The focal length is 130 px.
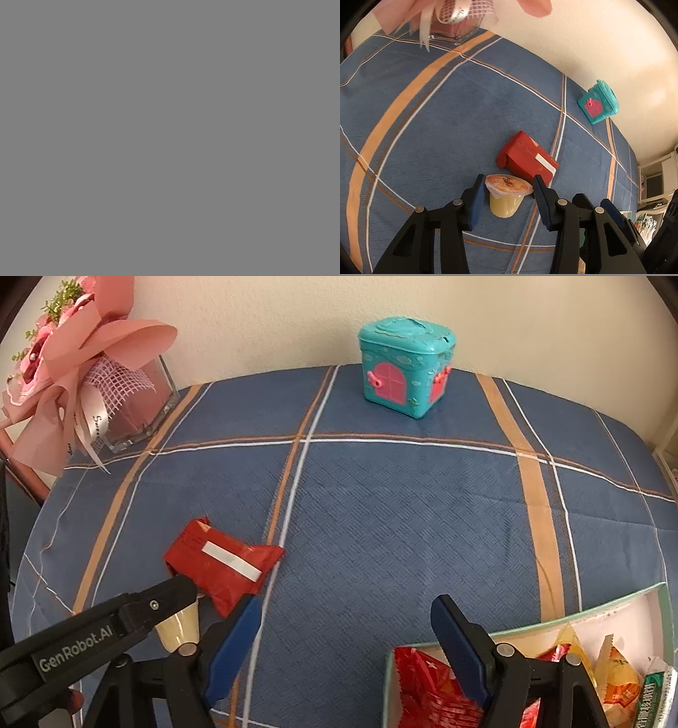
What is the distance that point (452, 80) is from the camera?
0.156 m

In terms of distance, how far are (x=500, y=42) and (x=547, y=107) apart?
200mm

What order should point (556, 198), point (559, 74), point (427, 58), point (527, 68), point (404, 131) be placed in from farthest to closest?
1. point (559, 74)
2. point (527, 68)
3. point (427, 58)
4. point (404, 131)
5. point (556, 198)

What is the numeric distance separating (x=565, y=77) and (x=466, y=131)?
0.298m

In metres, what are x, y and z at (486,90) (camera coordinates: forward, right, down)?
(0.172, -0.031, -0.077)

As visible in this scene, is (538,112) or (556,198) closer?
(556,198)

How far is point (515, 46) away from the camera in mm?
253

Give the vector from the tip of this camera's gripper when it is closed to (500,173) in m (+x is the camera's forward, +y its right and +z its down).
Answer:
(0.014, -0.008, -0.003)

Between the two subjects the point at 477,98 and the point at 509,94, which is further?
the point at 509,94

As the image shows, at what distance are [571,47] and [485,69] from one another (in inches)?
9.20

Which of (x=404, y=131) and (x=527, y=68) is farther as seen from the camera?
(x=527, y=68)

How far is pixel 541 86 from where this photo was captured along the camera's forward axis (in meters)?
0.224

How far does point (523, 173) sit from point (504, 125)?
0.066 m

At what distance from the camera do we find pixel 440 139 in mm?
129

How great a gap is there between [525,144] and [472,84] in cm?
11.3

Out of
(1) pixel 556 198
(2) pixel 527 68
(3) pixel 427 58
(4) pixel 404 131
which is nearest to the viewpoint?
(1) pixel 556 198

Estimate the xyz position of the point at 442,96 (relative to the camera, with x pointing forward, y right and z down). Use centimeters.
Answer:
(14.4, -8.5, -6.3)

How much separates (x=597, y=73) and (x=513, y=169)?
1.157 ft

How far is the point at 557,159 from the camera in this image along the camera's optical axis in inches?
7.20

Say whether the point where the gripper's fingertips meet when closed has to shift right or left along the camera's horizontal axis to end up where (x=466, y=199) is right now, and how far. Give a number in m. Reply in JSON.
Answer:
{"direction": "left", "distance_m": 0.028}

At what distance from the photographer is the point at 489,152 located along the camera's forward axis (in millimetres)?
147

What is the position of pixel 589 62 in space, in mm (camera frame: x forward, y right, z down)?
(242, 216, -218)

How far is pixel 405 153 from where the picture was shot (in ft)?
0.352

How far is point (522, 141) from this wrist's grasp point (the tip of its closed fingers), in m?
0.044

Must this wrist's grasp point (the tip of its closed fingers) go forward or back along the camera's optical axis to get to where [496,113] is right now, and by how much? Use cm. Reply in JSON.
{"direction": "forward", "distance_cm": 3.6}

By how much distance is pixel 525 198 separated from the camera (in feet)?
0.483

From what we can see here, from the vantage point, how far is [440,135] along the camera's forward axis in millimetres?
130
